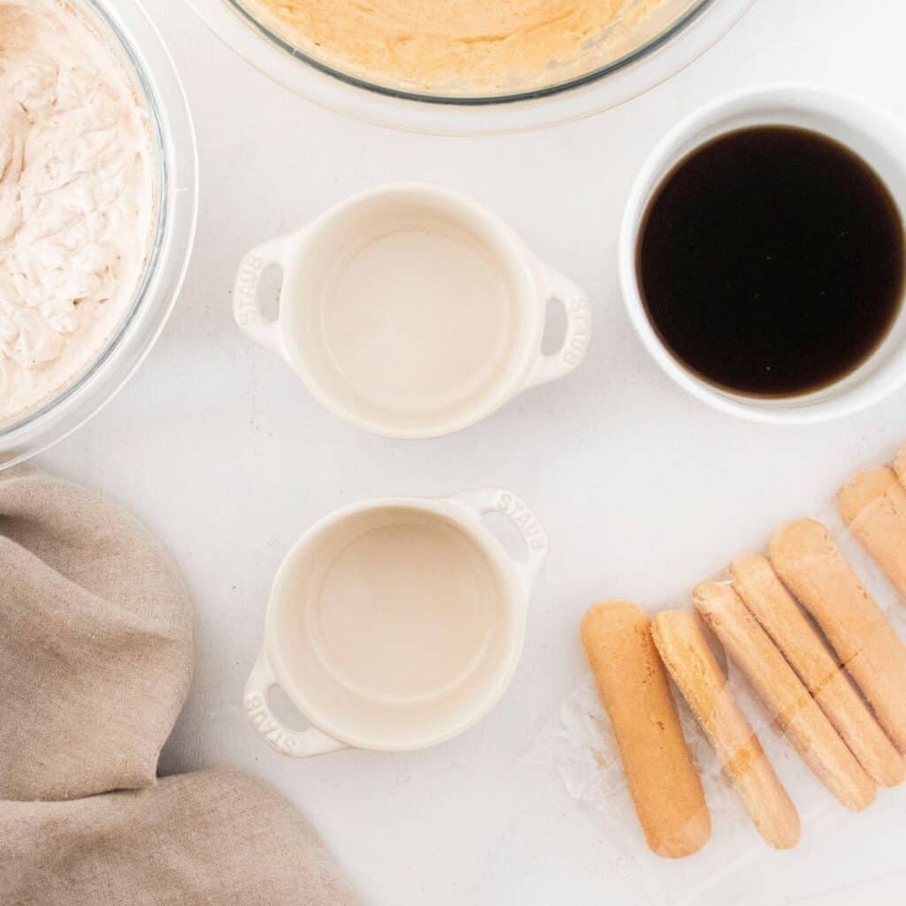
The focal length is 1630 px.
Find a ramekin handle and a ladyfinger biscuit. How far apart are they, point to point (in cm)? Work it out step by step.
Ramekin handle: at (572, 329), depth ≈ 61.5 cm
Ladyfinger biscuit: at (647, 729), depth ≈ 64.1 cm
Difference in the image plane ≈ 15.9 cm
Depth difference = 64.1 − 61.5 = 2.6 cm
Straight-line distance = √(difference in the image plane² + depth difference²) = √(15.9² + 2.6²) = 16.1 cm
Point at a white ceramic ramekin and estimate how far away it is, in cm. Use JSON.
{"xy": [357, 232], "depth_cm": 64.5}
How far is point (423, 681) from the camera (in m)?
0.658
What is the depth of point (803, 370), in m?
0.633
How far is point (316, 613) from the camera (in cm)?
66.3
